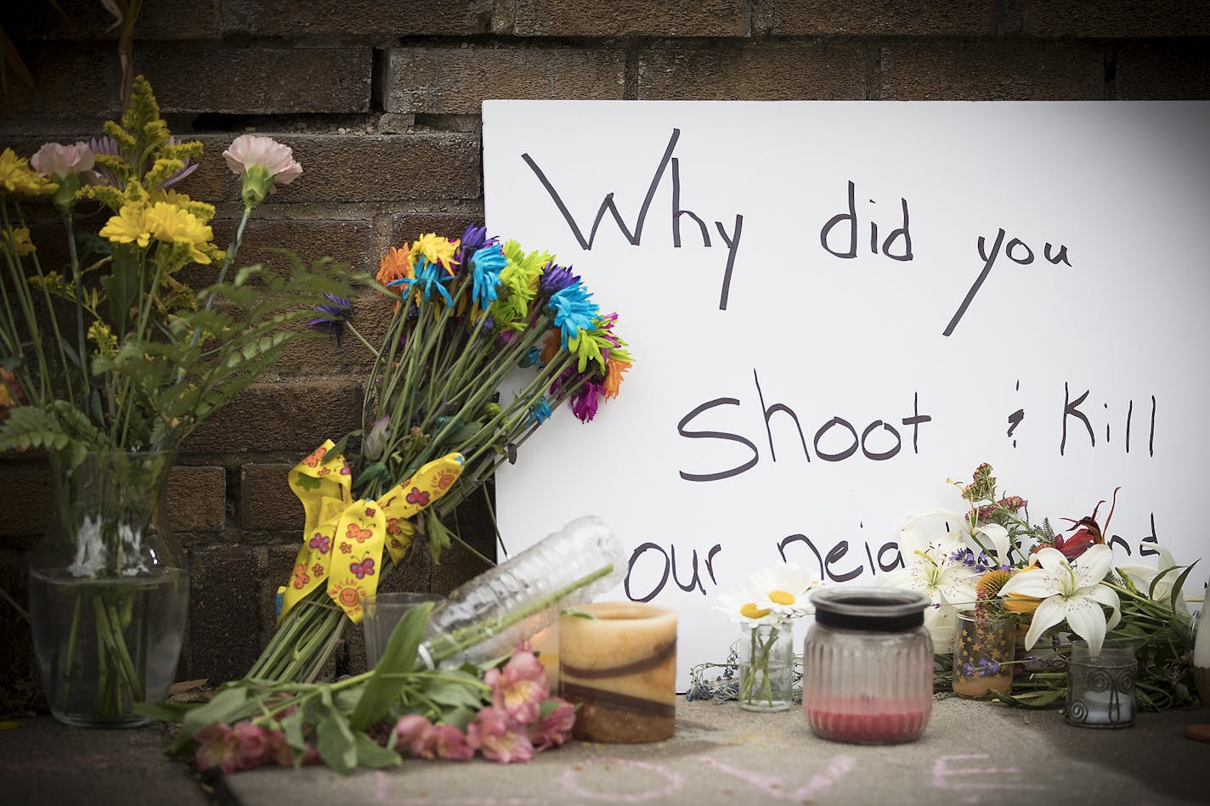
Input: What's the range from the camera to the clear plastic water bottle at 524,593?
Options: 195 cm | 82 cm | 300 cm | 127 cm
Output: 127 cm
Input: depth from camera for the yellow ribbon at 354,527
Options: 187 cm | 130 cm
Output: 130 cm
Input: does the bouquet of flowers at 433,419 sit further than 200 cm away from the lens
Options: No | Yes
Output: No
Input: As seen in the photo, which lies farther from the camera: pixel 488,116 or the glass candle jar at 867,666?
Options: pixel 488,116 | the glass candle jar at 867,666
Output: pixel 488,116
Input: Estimate the real-world distance between the glass candle jar at 867,666 and the clear plastic water bottle at 524,593.
Options: 24 cm | 38 cm
Output: 24 cm
Input: How far is the glass vase at 107,587 located from the bouquet of flowers at 433,419?
Options: 26 cm | 15 cm | 8 cm
Output: 26 cm
